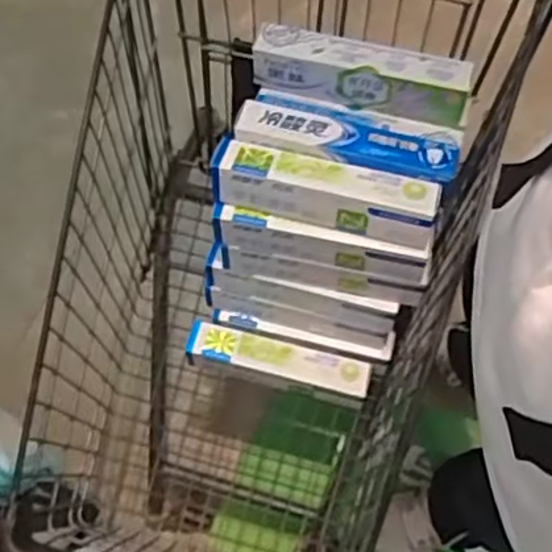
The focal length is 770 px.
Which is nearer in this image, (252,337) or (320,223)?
(320,223)

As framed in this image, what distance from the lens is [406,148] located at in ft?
2.519

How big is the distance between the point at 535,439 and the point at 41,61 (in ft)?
4.615

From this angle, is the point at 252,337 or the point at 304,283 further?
the point at 252,337

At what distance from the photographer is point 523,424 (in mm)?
459

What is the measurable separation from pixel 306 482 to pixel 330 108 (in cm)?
68.5

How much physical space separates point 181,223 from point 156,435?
28.7 centimetres

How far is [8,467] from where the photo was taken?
35.16 inches

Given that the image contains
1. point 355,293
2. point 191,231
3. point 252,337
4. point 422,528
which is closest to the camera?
point 355,293

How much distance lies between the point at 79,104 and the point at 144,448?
827 millimetres

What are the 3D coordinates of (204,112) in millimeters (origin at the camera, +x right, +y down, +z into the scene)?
(-129, -295, 1372)

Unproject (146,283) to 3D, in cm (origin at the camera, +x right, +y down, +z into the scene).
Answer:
(-17.6, 1.0, 105.8)

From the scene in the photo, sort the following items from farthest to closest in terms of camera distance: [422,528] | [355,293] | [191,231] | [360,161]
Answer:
[422,528]
[191,231]
[355,293]
[360,161]

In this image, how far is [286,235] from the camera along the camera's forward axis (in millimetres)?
805

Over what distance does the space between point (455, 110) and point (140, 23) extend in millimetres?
368

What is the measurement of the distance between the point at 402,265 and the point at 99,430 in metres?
0.417

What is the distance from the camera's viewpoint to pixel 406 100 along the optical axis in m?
0.789

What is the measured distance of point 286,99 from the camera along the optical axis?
822 mm

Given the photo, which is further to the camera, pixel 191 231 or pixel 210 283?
pixel 191 231

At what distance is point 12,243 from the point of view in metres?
1.546

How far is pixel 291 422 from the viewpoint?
1335 millimetres

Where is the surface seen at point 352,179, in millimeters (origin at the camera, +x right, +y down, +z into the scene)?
(76, -96, 764)

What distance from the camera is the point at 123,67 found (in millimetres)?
818
